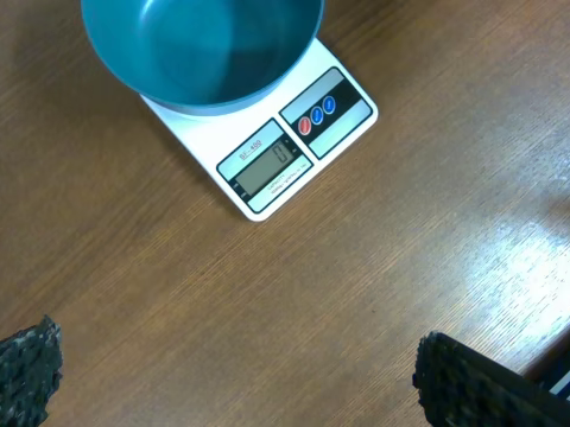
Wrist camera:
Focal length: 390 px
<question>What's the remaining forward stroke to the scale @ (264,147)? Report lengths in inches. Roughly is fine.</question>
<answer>Around 10 in.</answer>
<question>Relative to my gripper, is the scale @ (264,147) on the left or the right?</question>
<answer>Right.</answer>
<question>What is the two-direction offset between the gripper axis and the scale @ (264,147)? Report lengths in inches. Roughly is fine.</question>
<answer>1 in right and 1 in down.</answer>
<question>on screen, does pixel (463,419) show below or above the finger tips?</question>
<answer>Below.</answer>
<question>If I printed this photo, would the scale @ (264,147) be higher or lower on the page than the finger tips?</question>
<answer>Higher.</answer>
